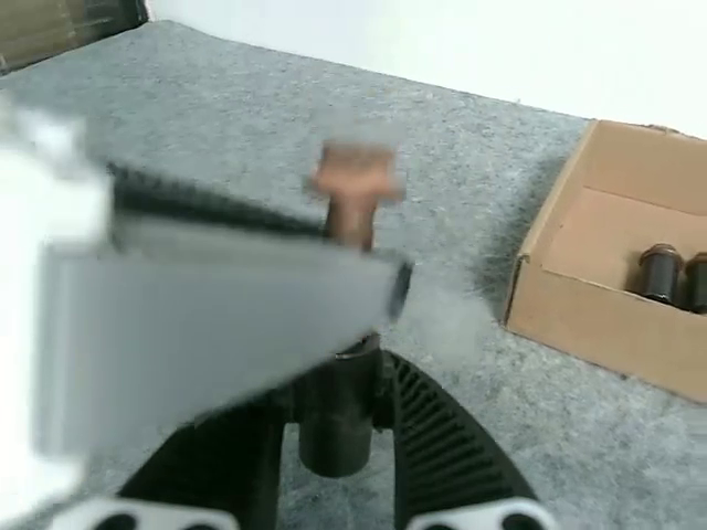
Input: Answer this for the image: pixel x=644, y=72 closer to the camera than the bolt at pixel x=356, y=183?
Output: No
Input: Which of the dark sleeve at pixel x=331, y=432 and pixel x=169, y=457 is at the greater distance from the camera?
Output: The dark sleeve at pixel x=331, y=432
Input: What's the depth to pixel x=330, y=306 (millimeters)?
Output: Approximately 81mm
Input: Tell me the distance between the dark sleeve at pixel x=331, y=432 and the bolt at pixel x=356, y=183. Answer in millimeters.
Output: Approximately 56mm
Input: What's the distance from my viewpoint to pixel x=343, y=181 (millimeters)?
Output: Approximately 93mm
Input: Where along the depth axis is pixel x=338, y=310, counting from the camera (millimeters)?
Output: Approximately 83mm
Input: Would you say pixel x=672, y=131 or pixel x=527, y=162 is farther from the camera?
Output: Pixel x=527, y=162
